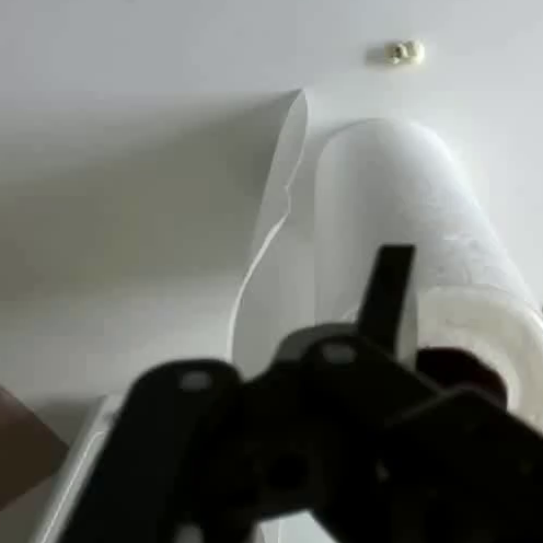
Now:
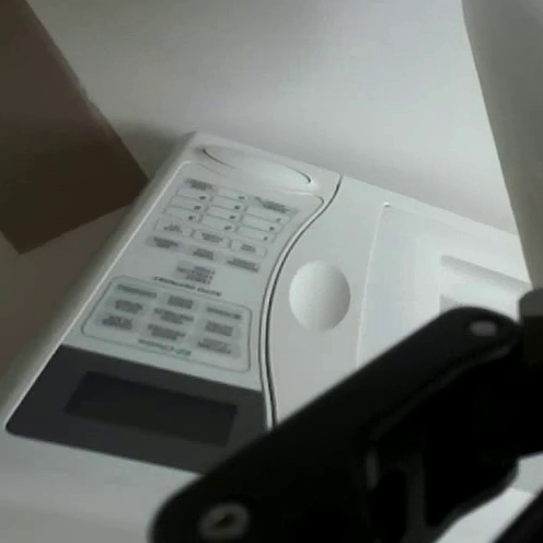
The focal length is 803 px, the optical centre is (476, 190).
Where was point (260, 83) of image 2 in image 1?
[161, 335]
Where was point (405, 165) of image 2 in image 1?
hidden
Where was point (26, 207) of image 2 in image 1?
out of view
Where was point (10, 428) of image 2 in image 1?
out of view
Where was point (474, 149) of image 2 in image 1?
hidden
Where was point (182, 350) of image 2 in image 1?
out of view
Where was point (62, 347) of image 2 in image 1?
out of view
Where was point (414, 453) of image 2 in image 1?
on the gripper
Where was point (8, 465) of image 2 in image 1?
out of view
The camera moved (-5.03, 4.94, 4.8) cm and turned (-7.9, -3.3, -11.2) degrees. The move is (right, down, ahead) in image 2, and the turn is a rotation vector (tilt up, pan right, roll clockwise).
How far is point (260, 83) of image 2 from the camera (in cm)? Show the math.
In image 1: (161, 335)
Lens distortion: small
With the camera's turn undone = (161, 335) rotated by (7.9, 3.3, 11.2) degrees = (205, 164)
Disparity in y = 164 - 83 = 81 px
Pixels from centre = 164 - 190 = -26 px
Depth = (focal length * move down - pixels from centre * move ahead) / disparity = (803 * 4.94 - (-26) * 4.8) / 81 = (3966.82 - (-124.8)) / 81 = 4091.62 / 81 = 50.5 cm
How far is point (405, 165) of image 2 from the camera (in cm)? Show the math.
In image 1: hidden, so can't triangulate
Estimated depth ≈ 53.7 cm
